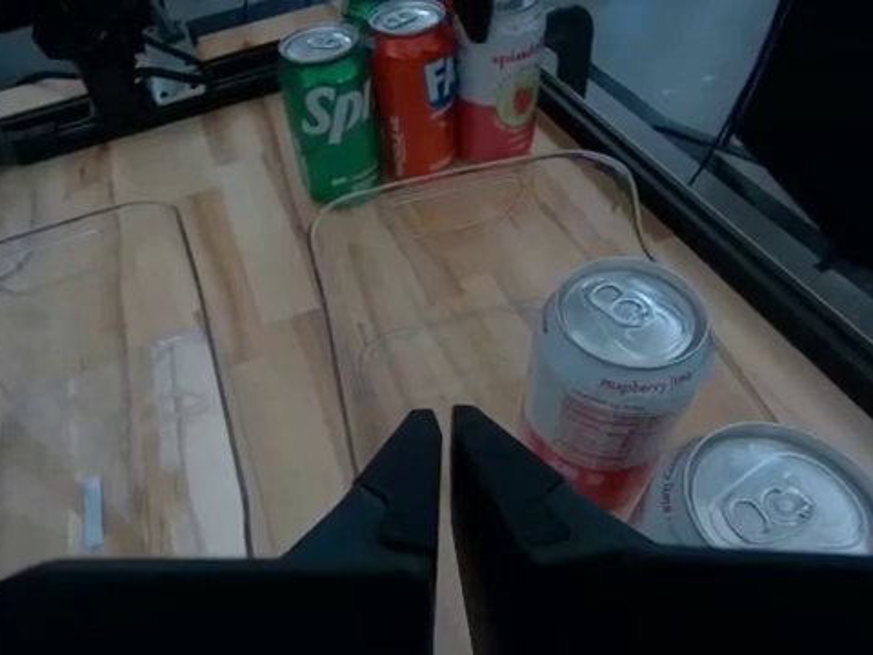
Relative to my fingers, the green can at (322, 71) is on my left.
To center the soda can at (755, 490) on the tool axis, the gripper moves 11 cm right and 5 cm down.
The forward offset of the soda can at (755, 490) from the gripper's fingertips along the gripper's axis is 5 cm.
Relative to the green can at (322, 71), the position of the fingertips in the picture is lower.
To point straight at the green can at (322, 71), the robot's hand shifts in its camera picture up.
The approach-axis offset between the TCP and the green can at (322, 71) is 33 cm.
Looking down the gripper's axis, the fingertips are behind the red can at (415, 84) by 36 cm.
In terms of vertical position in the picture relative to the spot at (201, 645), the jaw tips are further up.
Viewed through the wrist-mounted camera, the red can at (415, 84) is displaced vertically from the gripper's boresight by 7 cm up.
